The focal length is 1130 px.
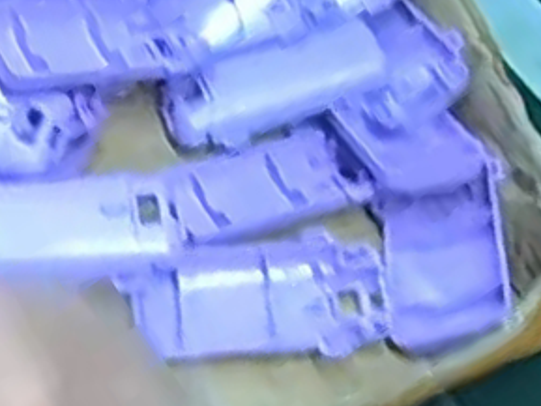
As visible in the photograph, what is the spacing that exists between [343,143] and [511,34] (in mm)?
120

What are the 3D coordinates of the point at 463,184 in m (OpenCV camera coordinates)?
(0.075, -0.007, 0.451)

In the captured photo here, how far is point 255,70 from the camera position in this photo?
1.585ft

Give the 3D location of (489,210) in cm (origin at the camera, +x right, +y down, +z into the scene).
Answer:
(8.4, 0.3, 44.5)

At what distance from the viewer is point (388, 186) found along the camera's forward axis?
45.8 centimetres

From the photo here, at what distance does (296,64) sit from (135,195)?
0.10 m

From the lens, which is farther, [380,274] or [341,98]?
[341,98]

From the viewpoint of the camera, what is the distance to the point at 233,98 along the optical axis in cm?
47.5

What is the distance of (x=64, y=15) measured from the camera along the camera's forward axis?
45.8 cm

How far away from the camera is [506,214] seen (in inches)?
17.36

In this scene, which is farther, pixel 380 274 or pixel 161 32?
pixel 161 32

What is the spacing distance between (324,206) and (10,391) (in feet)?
0.76

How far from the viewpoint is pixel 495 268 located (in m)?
0.43

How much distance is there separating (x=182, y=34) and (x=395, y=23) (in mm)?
93

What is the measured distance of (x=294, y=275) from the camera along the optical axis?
43.7cm

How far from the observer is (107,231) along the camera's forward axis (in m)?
0.41

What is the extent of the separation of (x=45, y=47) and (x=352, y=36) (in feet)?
0.43

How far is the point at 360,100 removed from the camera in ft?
1.56

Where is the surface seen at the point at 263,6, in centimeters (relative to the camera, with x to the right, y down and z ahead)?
(-0.4, -8.8, 50.9)

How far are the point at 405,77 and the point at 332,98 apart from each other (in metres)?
0.04
